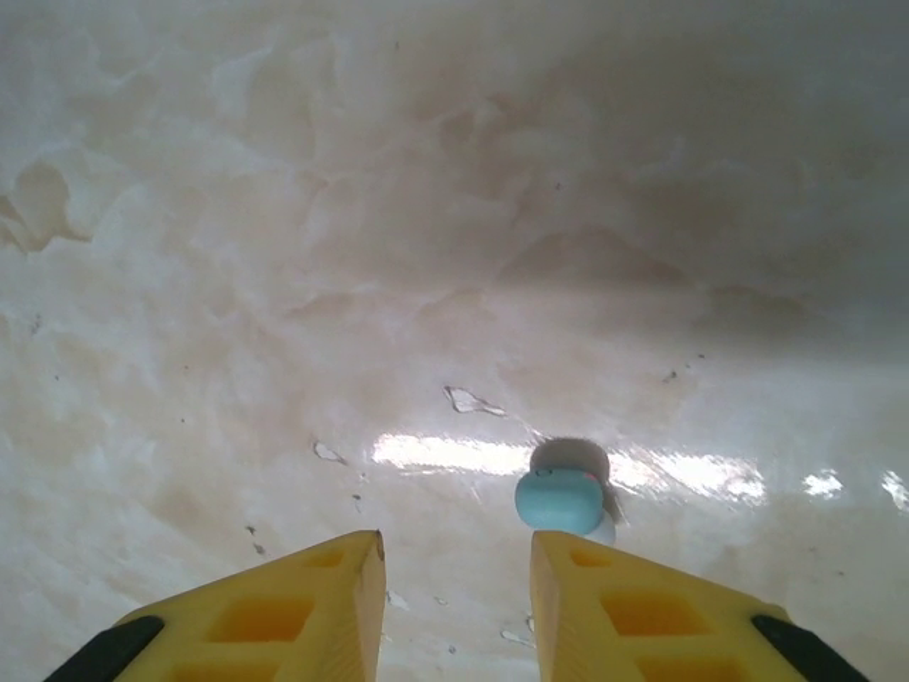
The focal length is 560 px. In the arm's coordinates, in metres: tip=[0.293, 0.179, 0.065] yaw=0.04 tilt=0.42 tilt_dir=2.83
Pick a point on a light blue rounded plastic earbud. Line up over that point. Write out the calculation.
Light blue rounded plastic earbud: at (554, 498)
Going straight down, the gripper lands at: (541, 423)
Error right in the picture ~ 0.007 m
Error up in the picture ~ -0.012 m
Picture right, in the arm's axes = (cos(yaw), sin(yaw)) = (cos(0.04), sin(0.04)) = (0.999, 0.040)
Picture up, in the arm's axes = (-sin(yaw), cos(yaw)) = (-0.040, 0.999)
Move = error right * picture right + error up * picture up = 0.007 * (0.999, 0.040) + (-0.012) * (-0.040, 0.999) = (0.007, -0.012) m
Target = tip + move = (0.293, 0.179) + (0.007, -0.012) = (0.300, 0.167) m
Length of the move = sqrt(0.007**2 + (-0.012)**2) = 0.014 m
Already lined up (within 0.02 m)? 0.014 < 0.02, so yes
